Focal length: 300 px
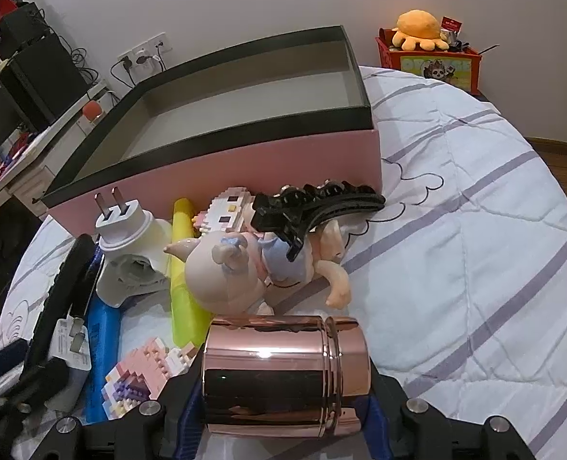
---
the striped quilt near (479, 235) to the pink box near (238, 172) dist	14.1 centimetres
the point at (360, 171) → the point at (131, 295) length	15.9 centimetres
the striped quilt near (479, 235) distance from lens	13.5 centimetres
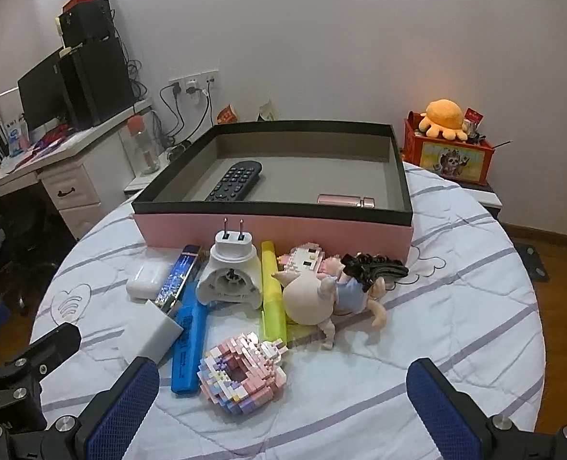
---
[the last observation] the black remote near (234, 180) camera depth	36.9 centimetres
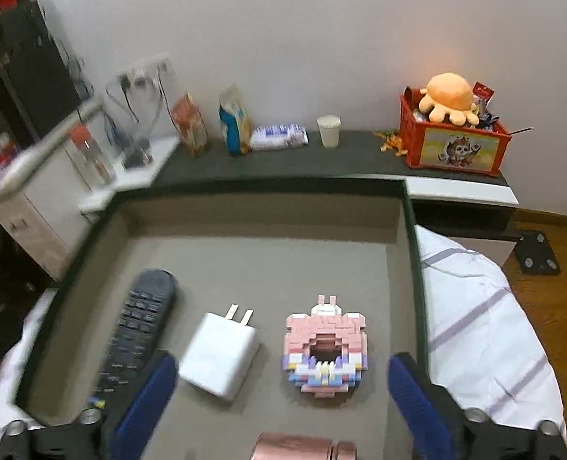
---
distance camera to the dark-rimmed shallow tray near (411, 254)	18.2 centimetres
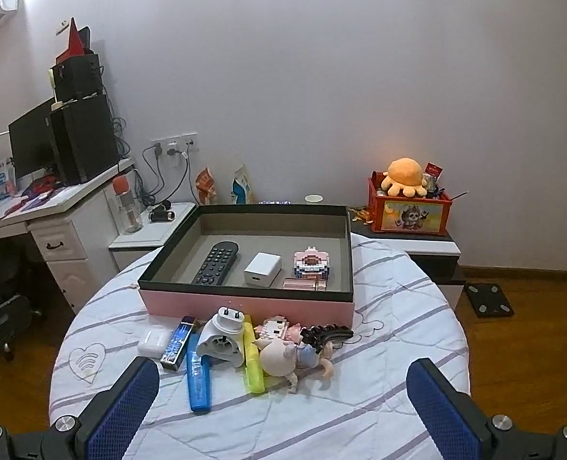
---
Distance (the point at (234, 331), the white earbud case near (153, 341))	11.0 centimetres
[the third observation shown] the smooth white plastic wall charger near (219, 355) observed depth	17.2 centimetres
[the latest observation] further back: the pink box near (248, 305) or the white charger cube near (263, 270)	The white charger cube
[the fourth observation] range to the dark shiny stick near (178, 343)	31.8 centimetres
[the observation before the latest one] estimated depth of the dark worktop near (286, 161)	91.6 centimetres
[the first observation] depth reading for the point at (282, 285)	14.0 centimetres
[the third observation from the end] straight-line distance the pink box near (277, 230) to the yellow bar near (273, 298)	7.0 centimetres
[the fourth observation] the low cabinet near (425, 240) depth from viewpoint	108.7 centimetres
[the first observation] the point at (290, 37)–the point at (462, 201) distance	27.1 centimetres
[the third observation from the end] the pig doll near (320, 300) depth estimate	19.6 centimetres
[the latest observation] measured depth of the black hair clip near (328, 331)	29.6 centimetres
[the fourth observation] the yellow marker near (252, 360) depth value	28.5 centimetres
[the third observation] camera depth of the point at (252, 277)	24.0 centimetres
